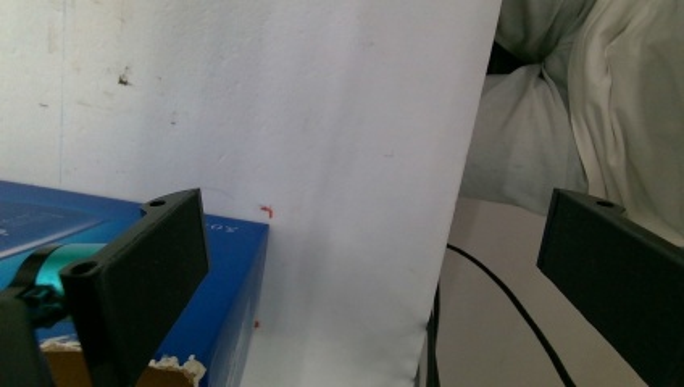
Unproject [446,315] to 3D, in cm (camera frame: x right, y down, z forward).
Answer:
(29.4, 34.6, 99.1)

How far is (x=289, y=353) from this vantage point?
295 millimetres

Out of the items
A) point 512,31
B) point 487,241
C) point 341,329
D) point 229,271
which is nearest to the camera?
point 229,271

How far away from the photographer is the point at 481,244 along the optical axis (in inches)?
37.55

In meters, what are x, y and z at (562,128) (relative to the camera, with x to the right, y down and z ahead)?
(0.242, -0.072, 0.382)

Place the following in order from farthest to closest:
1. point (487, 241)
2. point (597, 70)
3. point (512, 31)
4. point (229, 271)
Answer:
point (487, 241) → point (512, 31) → point (597, 70) → point (229, 271)

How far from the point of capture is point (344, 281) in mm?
288

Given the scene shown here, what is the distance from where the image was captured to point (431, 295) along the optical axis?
0.976 feet

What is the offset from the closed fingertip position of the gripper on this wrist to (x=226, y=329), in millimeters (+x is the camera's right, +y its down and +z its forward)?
(-61, 53, 41)

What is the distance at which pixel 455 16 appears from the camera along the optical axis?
0.257 m

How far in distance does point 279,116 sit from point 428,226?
0.146 metres

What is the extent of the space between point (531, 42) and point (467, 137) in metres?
0.257

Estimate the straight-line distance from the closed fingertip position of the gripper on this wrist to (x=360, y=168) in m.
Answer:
0.161

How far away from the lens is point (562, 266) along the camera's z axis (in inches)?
3.65

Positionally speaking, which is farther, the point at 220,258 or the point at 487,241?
the point at 487,241

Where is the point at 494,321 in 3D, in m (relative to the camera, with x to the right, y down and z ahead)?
(0.444, 0.374, 1.016)

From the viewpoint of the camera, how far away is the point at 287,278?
11.13 inches

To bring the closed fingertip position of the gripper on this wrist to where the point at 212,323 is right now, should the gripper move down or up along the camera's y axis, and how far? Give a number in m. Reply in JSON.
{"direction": "down", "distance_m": 0.044}

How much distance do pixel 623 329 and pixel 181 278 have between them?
100 mm

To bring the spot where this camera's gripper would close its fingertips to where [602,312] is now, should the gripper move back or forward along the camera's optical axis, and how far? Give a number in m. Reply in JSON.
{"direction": "back", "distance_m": 0.033}

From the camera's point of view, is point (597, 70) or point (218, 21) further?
point (597, 70)

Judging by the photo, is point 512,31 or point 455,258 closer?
point 512,31

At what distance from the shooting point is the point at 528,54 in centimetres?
45.2

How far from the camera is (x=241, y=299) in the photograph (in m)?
0.184

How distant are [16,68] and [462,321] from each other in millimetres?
1054

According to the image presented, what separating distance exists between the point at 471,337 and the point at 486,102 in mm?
842

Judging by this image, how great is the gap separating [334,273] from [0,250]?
7.88 inches
